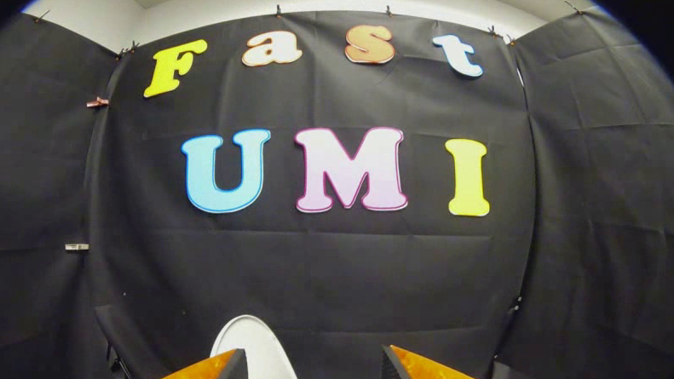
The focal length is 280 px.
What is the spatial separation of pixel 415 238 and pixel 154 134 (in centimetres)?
107.3

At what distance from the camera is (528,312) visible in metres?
0.83

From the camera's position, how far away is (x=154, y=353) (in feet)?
2.70

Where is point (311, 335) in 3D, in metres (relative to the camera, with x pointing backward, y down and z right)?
(-0.852, 0.595, -0.087)

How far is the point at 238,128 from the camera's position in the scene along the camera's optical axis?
0.90 metres

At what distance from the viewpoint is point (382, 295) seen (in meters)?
0.87

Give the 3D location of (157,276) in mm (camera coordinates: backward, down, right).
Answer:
(-853, 362, -705)

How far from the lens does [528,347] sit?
755mm

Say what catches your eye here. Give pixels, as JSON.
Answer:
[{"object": "toilet lid", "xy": [267, 370]}]

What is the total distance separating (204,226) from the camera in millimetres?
873

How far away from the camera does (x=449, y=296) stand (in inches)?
34.11

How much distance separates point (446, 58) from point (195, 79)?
99.5cm

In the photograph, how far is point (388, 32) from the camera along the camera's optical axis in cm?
93.9

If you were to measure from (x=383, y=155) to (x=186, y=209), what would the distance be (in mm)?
718

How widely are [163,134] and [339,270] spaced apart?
886mm
